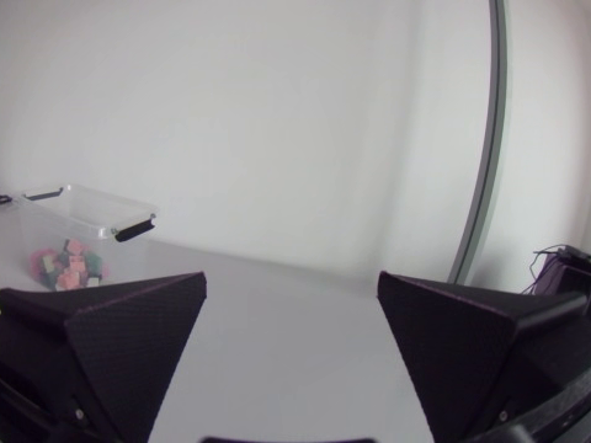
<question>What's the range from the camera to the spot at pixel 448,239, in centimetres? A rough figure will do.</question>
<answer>approx. 89 centimetres</answer>
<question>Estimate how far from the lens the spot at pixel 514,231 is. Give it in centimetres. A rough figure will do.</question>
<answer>approx. 93 centimetres</answer>
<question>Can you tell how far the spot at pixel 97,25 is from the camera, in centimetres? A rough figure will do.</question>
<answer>approx. 58 centimetres</answer>
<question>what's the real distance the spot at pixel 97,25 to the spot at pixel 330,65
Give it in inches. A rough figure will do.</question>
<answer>approx. 32 inches</answer>
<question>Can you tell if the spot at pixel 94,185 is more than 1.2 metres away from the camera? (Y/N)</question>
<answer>N</answer>
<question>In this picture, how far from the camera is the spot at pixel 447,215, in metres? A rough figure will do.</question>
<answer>approx. 0.86 metres</answer>
